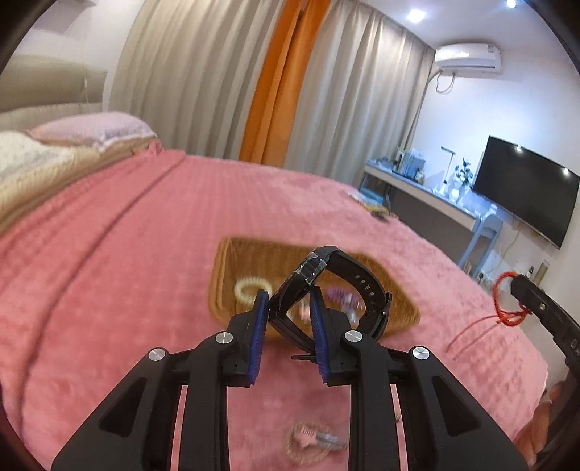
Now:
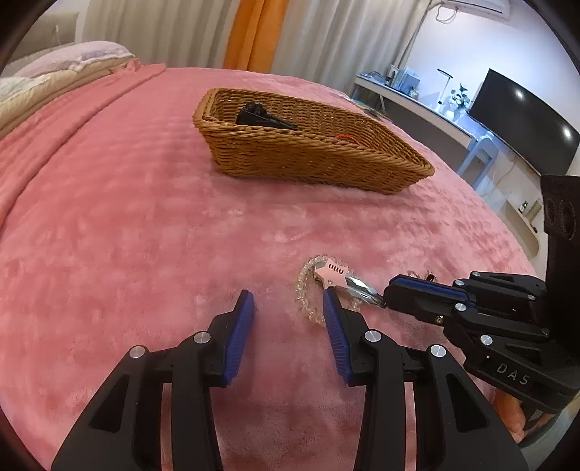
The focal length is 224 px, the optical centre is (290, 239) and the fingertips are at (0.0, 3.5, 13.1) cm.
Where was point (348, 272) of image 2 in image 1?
[321, 433]
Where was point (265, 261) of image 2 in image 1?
[265, 422]
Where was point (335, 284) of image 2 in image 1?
[308, 444]
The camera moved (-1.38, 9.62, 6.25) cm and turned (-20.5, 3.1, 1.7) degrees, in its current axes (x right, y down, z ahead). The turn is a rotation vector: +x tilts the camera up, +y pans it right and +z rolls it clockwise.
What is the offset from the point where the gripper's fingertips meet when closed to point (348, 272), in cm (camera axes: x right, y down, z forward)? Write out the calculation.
Match in image 1: (321, 433)
Lens distortion: too large to triangulate
Depth ~ 14.4 cm
Right of the camera ~ 3.9 cm
Down from the camera ~ 2.2 cm
Offset = (right, down, depth) - fingertips = (3.9, 2.2, 14.4) - (0.0, 3.5, 13.1) = (3.9, -1.3, 1.3) cm
Is that point where the fingertips would close? no
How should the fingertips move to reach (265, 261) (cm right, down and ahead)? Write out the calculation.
Match in image 1: (265, 422)
Lens distortion: too large to triangulate
Depth ~ 15.0 cm
Right of the camera = (x - centre x) * depth / focal length = (265 - 290) * 15.0 / 224 = -1.7 cm
Down from the camera = (y - centre y) * depth / focal length = (261 - 239) * 15.0 / 224 = 1.5 cm
Offset = (right, down, depth) - fingertips = (-1.7, 1.5, 15.0) - (0.0, 3.5, 13.1) = (-1.7, -2.0, 1.9) cm
Is that point where the fingertips would close? no
